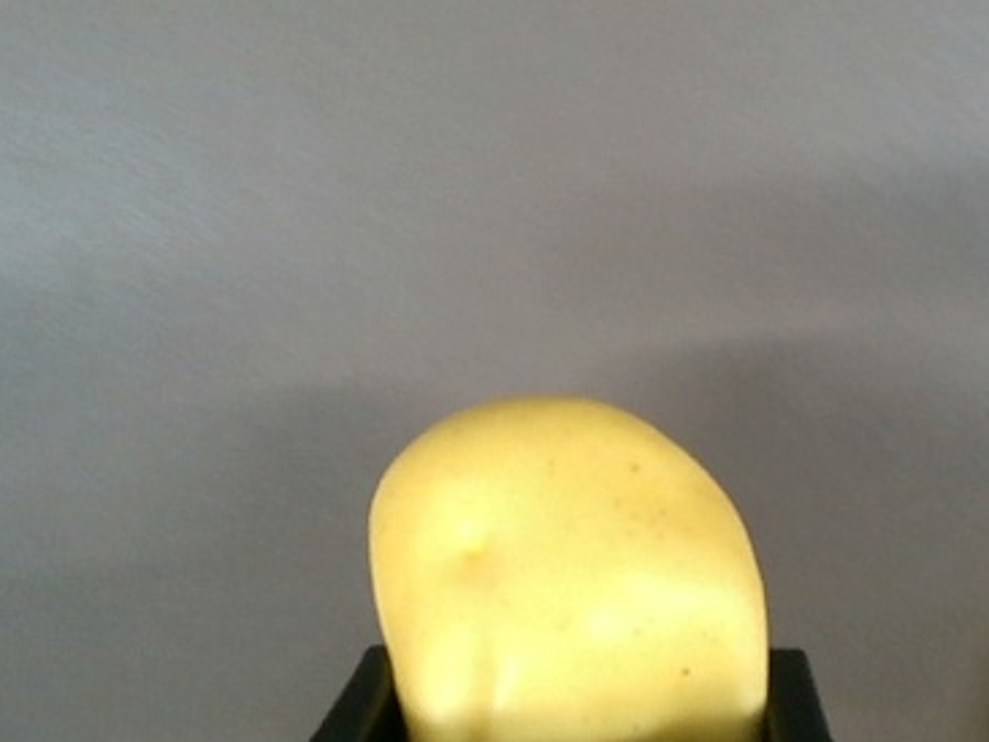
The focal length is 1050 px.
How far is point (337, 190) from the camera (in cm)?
24.1
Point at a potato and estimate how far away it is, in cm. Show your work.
Position in the image: (570, 597)
Edge pixels: (399, 693), (765, 693)
Apparent size = 765 - 399 = 366 px
Physical size ~ 4.8 cm
Depth = focal length * physical size / apparent size = 1050 * 4.8 / 366 = 13.8 cm
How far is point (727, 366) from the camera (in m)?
0.25
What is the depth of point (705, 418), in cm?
25.3
